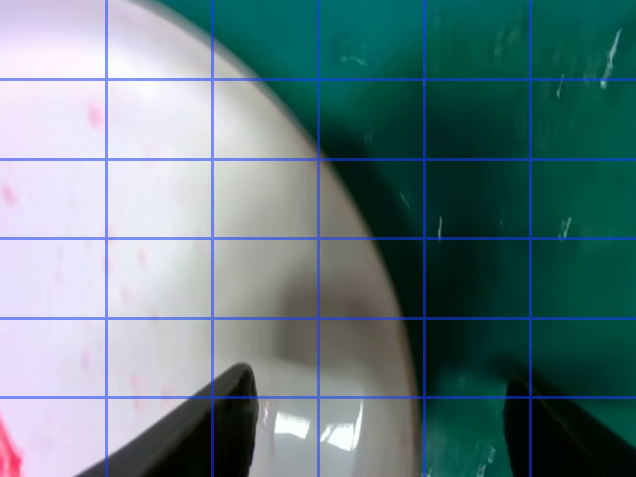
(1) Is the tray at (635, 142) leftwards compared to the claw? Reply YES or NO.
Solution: NO
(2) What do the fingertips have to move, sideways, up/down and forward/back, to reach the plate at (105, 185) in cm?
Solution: 6.6 left, 3.5 up, 3.0 forward
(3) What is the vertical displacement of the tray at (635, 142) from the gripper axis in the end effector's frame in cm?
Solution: 4.8 up
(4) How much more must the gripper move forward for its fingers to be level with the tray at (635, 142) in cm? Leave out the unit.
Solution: 2.0
